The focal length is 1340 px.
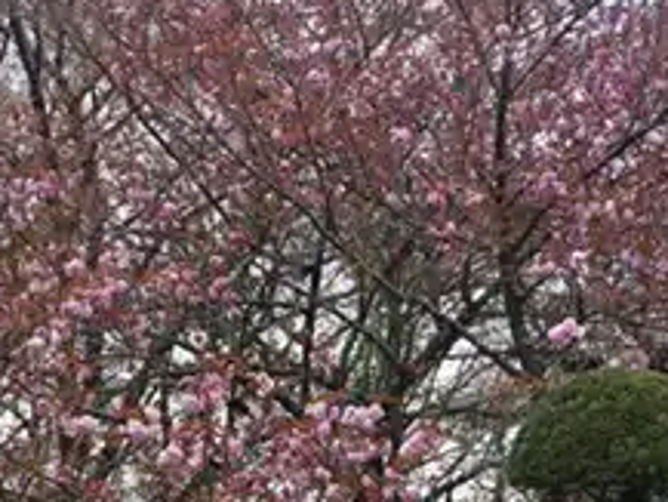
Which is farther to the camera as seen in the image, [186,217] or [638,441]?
[186,217]

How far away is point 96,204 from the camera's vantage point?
254 inches

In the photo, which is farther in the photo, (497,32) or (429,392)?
(429,392)

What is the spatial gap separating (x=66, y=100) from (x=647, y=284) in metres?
3.13

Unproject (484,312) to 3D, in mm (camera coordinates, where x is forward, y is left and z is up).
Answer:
(6515, -737, -301)

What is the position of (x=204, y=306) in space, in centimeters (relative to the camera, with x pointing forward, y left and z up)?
(636, 61, -26)

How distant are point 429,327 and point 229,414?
4.56 ft

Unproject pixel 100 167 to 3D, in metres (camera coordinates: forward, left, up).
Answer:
(6.77, 1.16, 0.41)

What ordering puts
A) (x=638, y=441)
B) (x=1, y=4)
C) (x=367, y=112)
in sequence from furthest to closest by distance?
1. (x=1, y=4)
2. (x=367, y=112)
3. (x=638, y=441)

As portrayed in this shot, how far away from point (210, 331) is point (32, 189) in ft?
4.13

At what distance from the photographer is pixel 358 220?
618cm

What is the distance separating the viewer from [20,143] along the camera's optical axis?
672 centimetres

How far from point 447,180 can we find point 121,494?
1.93m

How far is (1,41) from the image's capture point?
7749mm

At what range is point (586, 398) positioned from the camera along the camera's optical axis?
5244mm

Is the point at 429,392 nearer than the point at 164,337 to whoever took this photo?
No

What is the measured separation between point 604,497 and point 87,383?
87.7 inches

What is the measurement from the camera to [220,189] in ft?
21.0

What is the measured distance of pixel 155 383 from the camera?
6377 millimetres

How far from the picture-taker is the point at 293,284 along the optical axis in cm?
697

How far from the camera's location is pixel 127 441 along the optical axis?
5.37 metres

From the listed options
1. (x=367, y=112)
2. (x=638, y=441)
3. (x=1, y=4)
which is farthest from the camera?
(x=1, y=4)

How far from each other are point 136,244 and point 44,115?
30.7 inches
